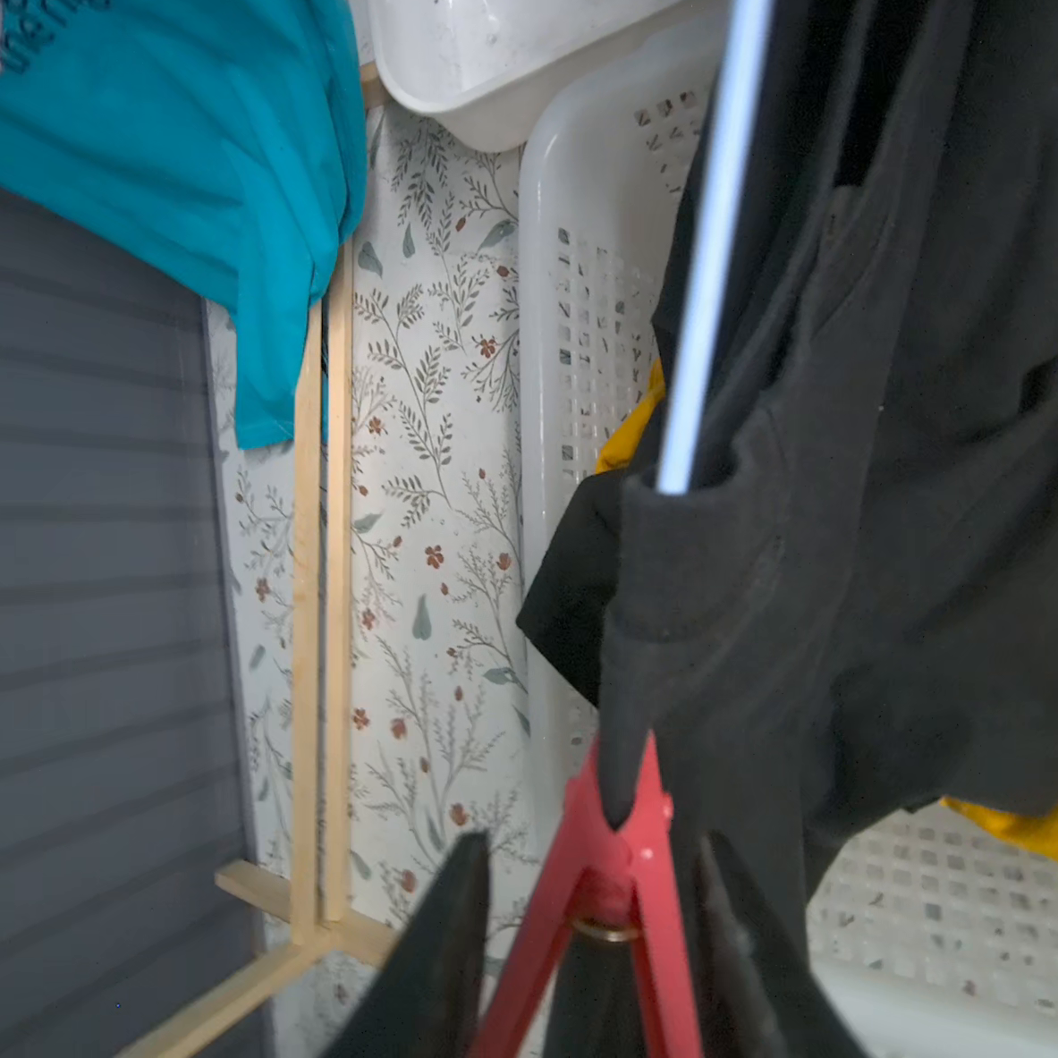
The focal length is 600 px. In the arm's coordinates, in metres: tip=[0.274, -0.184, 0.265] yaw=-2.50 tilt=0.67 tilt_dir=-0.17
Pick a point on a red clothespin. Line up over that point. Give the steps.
Red clothespin: at (607, 876)
Spot straight below the gripper: (587, 861)
Gap right in the image ~ 0.006 m
Gap up in the image ~ 0.002 m
Image right, in the arm's axes = (cos(yaw), sin(yaw)) = (cos(-2.50), sin(-2.50)) = (-0.801, -0.598)
Image up, in the arm's axes = (-sin(yaw), cos(yaw)) = (0.598, -0.801)
Move = gap right * image right + gap up * image up = 0.006 * (-0.801, -0.598) + 0.002 * (0.598, -0.801) = (-0.004, -0.005) m
Goal = tip + move = (0.274, -0.184) + (-0.004, -0.005) = (0.270, -0.189) m
Length of the move = sqrt((-0.004)**2 + (-0.005)**2) = 0.006 m
Lined up before moving (within 0.02 m)? 0.006 < 0.02, so yes
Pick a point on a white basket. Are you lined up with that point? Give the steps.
White basket: at (983, 952)
Spot straight below the gripper: (587, 861)
Gap right in the image ~ 0.066 m
Gap up in the image ~ -0.097 m
Image right, in the arm's axes = (cos(yaw), sin(yaw)) = (cos(-2.50), sin(-2.50)) = (-0.801, -0.598)
Image up, in the arm's axes = (-sin(yaw), cos(yaw)) = (0.598, -0.801)
Move = gap right * image right + gap up * image up = 0.066 * (-0.801, -0.598) + (-0.097) * (0.598, -0.801) = (-0.111, 0.038) m
Goal = tip + move = (0.274, -0.184) + (-0.111, 0.038) = (0.163, -0.146) m
Length of the move = sqrt((-0.111)**2 + 0.038**2) = 0.117 m
Lined up (within 0.02 m)? 0.117 >= 0.02, so no
